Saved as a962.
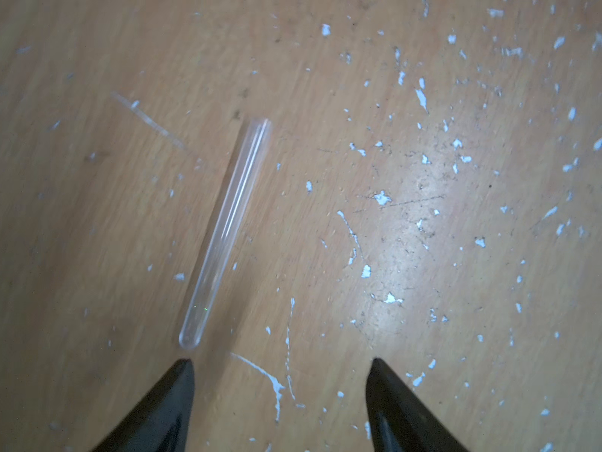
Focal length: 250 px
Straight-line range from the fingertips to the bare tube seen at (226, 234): 4 in.
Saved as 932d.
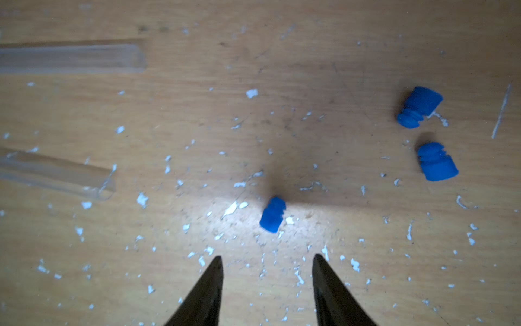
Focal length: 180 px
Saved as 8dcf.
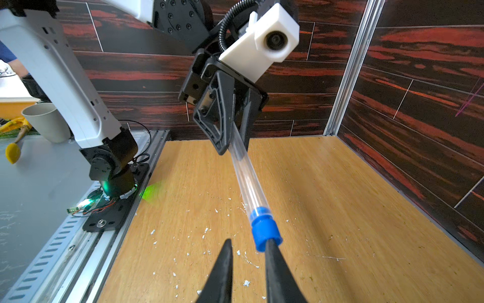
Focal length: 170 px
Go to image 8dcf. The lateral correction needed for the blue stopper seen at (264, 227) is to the right.
